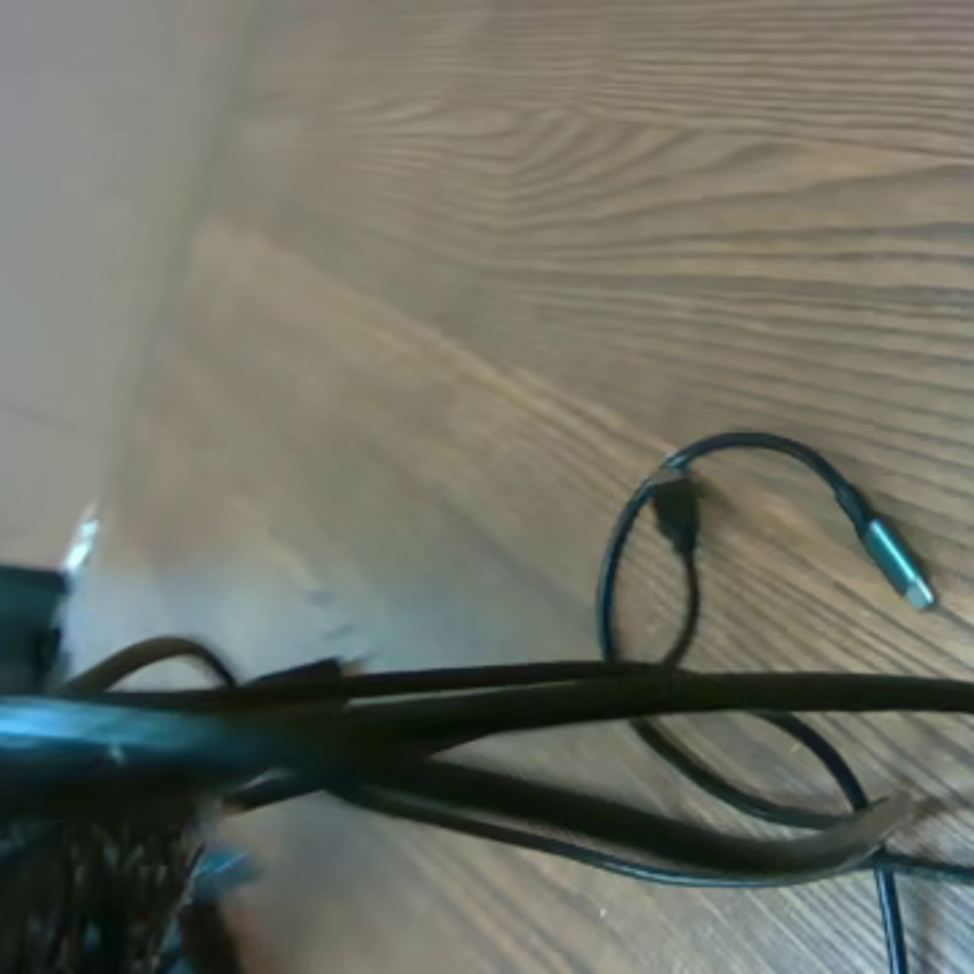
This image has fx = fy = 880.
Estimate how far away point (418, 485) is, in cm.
45.2
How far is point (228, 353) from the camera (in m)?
0.69
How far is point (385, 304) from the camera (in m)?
0.52
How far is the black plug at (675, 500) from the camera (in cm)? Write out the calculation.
True size: about 2.9 cm
Edges: (675, 469), (675, 547)
Apparent size = 547 - 469 = 78 px
Depth = focal length * true size / apparent size = 880 * 2.9 / 78 = 32.7 cm
